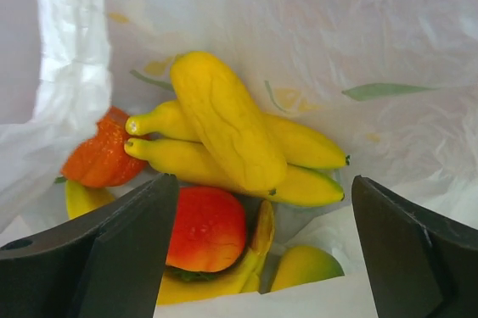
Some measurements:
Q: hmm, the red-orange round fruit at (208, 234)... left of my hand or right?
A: left
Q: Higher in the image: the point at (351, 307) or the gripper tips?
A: the gripper tips
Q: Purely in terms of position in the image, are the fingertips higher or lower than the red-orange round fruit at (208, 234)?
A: higher
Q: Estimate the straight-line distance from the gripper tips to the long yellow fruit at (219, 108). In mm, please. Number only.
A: 79
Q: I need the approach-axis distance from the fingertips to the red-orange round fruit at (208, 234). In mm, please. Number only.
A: 19
